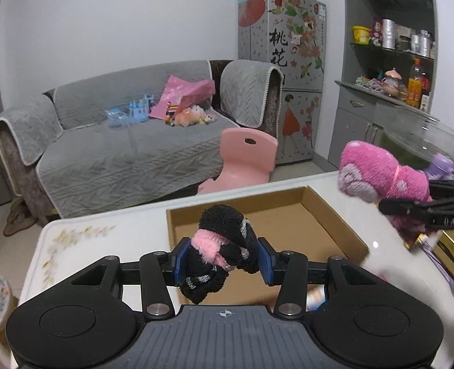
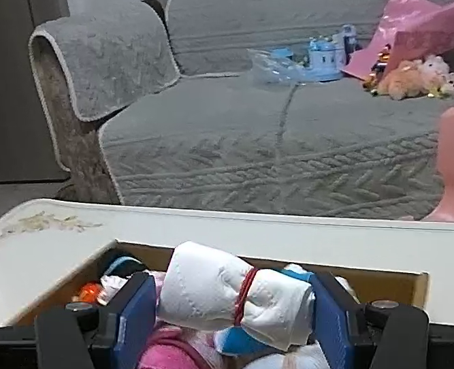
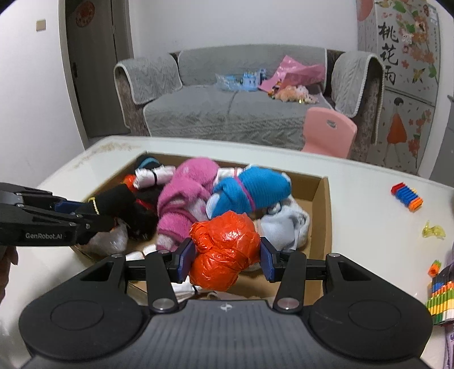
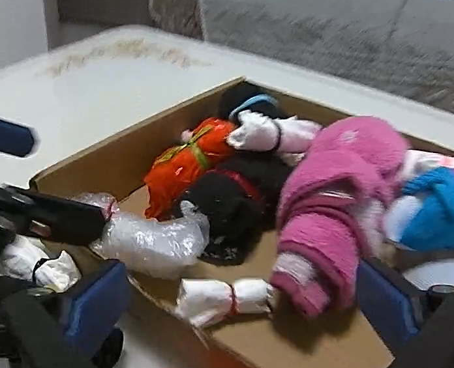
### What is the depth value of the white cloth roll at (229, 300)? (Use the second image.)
Roughly 134 mm.

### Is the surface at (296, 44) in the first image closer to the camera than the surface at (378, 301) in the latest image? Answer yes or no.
No.

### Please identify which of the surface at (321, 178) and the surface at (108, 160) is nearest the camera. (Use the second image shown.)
The surface at (321, 178).

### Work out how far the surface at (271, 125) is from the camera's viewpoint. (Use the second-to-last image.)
Roughly 990 mm.

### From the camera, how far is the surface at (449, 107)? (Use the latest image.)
Roughly 1023 mm.

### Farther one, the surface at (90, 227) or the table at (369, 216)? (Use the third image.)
The table at (369, 216).

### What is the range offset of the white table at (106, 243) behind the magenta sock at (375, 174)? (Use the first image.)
Roughly 204 mm.

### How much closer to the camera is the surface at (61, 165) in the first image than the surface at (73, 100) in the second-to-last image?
248 mm.

